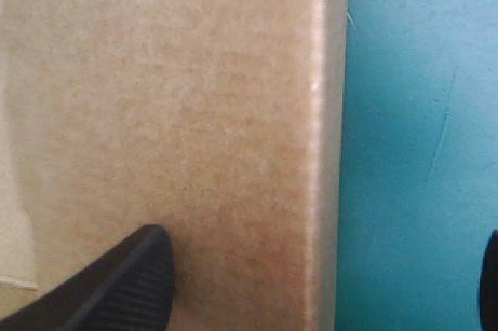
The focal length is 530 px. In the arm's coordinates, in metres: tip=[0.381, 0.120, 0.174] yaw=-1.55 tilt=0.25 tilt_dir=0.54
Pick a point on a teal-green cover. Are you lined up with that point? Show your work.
Teal-green cover: at (495, 54)
Where the gripper would land: (351, 172)
Error right in the image ≈ 0.052 m
Error up in the image ≈ 0.048 m
Image right, in the arm's axes = (cos(yaw), sin(yaw)) = (cos(-1.55), sin(-1.55)) = (0.021, -1.000)
Image up, in the arm's axes = (-sin(yaw), cos(yaw)) = (1.000, 0.021)
Move = error right × image right + error up × image up = 0.052 × (0.021, -1.000) + 0.048 × (1.000, 0.021) = (0.049, -0.051) m
Goal = tip + move = (0.381, 0.120) + (0.049, -0.051) = (0.430, 0.069) m
Length of the move = √(0.049² + (-0.051)²) = 0.071 m
Lined up (within 0.02 m)? 0.071 ≥ 0.02, so no
